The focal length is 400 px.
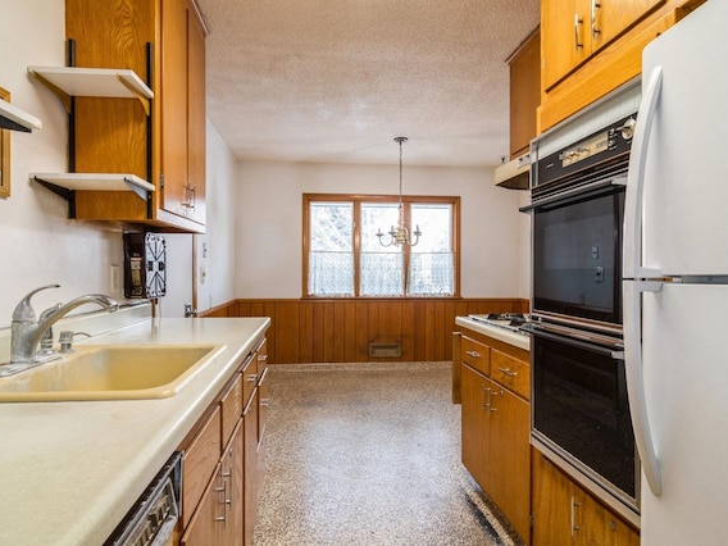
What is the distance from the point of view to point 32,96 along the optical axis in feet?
4.26

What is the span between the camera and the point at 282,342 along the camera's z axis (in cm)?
483

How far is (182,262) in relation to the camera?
9.28ft

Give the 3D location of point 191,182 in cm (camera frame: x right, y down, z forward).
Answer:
(-84, -44, 192)

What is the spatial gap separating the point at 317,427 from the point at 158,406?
2.51 meters

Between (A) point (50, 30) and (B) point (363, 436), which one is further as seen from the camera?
(B) point (363, 436)

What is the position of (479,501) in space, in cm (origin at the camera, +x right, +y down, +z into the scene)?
(61, 121, 212)

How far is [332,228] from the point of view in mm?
4985

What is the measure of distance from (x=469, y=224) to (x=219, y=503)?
4.59m

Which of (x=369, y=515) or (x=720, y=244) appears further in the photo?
(x=369, y=515)

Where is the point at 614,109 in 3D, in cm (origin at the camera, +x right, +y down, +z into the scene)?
(68, -45, 110)

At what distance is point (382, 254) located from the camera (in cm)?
501

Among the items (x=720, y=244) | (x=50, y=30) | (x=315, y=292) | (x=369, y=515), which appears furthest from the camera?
(x=315, y=292)

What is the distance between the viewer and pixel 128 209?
149 cm

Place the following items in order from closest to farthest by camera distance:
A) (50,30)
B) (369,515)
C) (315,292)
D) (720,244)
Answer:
1. (720,244)
2. (50,30)
3. (369,515)
4. (315,292)

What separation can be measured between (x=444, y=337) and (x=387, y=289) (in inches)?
36.7

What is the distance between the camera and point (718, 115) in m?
0.71

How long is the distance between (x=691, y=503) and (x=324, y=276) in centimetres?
437

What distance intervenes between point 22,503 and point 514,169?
2106 mm

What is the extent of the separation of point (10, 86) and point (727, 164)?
1817 millimetres

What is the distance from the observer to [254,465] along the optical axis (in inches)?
67.5

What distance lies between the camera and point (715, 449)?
704 mm

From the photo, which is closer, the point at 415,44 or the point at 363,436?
the point at 415,44
